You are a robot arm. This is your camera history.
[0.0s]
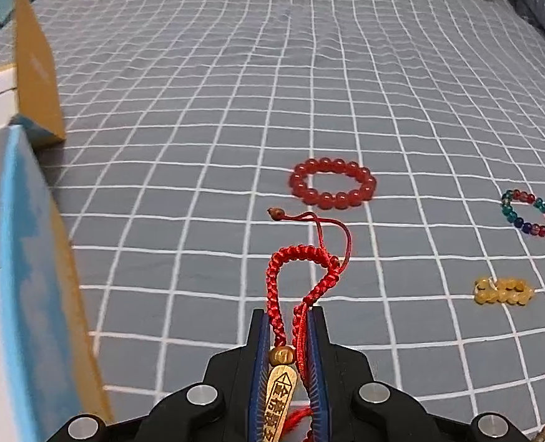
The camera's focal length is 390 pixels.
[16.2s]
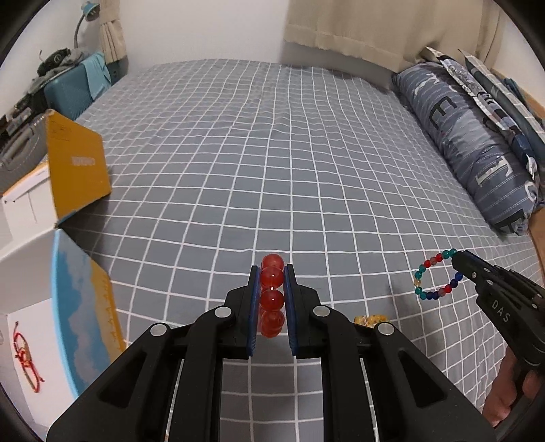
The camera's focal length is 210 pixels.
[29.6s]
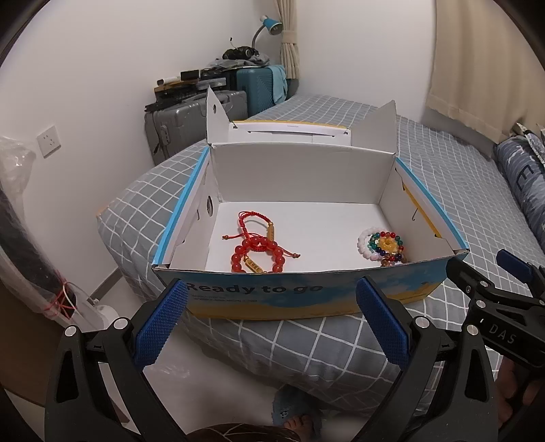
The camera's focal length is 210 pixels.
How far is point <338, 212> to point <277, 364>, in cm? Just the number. 28.2
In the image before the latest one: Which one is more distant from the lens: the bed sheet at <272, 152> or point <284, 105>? point <284, 105>
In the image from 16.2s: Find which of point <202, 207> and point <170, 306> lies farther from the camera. point <202, 207>
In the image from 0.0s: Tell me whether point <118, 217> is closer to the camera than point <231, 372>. no
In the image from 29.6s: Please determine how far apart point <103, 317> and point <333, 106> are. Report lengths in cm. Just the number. 161.6
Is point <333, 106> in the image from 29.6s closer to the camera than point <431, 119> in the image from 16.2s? no
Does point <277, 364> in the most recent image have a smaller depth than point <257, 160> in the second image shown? yes
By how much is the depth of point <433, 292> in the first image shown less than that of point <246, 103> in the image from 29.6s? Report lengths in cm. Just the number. 67.5
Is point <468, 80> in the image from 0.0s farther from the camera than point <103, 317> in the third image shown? no
